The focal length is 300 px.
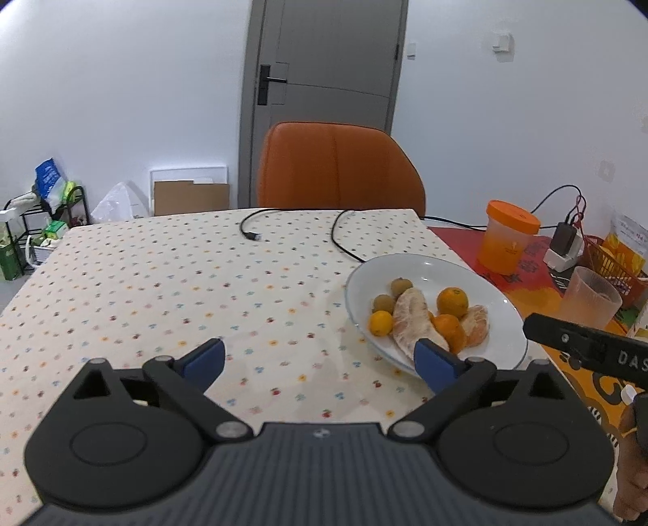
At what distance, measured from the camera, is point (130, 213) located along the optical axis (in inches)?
52.36

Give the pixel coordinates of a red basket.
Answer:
(615, 263)

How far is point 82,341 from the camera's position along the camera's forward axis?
23.4cm

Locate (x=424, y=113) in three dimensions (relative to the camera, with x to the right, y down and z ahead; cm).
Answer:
(52.3, -79.9, 131.9)

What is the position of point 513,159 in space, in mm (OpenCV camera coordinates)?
(670, -388, 845)

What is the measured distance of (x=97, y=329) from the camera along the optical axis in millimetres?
252

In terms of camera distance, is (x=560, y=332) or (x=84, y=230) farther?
(x=84, y=230)

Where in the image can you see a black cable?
(252, 236)

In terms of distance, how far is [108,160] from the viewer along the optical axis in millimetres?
1343

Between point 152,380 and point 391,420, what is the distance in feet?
0.65

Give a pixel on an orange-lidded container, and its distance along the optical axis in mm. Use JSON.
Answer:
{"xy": [510, 237], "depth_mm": 418}

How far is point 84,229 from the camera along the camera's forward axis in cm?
43.2

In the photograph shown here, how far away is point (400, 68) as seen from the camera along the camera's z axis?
4.751 ft

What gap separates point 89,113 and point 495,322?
78.42 inches

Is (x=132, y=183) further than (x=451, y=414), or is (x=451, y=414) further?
(x=132, y=183)

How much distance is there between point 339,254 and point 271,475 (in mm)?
395

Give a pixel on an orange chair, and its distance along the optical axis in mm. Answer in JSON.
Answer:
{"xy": [338, 166], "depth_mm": 725}

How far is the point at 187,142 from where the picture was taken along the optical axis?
4.741 feet

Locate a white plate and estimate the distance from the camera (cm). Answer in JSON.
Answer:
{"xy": [412, 268], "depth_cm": 37.1}

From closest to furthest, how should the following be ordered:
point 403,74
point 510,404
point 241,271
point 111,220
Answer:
1. point 510,404
2. point 241,271
3. point 111,220
4. point 403,74

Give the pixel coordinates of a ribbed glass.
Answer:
(591, 297)

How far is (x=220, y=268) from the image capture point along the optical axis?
1.219 ft

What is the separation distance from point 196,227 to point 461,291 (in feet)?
1.33
